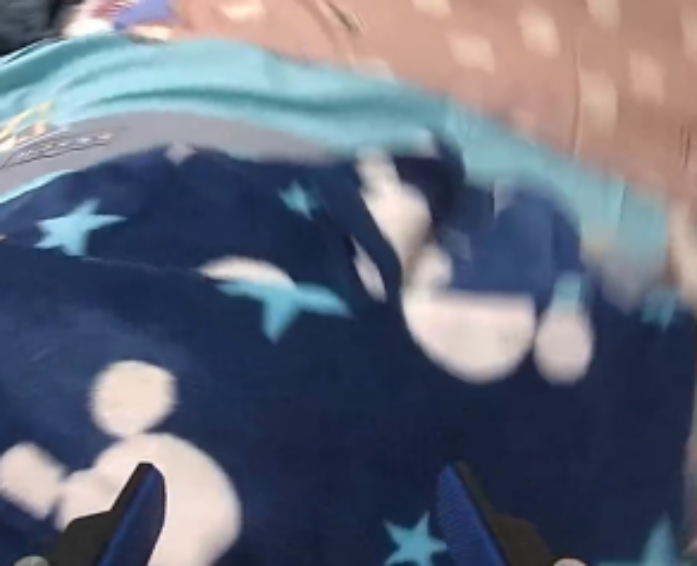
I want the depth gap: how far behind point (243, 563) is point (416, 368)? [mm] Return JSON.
{"estimate_mm": 71}
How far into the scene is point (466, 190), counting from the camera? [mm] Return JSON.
{"estimate_mm": 302}
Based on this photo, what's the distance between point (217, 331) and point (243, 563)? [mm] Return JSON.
{"estimate_mm": 98}
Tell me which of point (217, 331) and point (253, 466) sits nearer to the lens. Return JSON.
{"estimate": "point (253, 466)"}
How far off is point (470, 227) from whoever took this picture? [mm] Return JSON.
{"estimate_mm": 267}
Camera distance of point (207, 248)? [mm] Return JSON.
{"estimate_mm": 241}
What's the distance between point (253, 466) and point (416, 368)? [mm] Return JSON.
{"estimate_mm": 79}
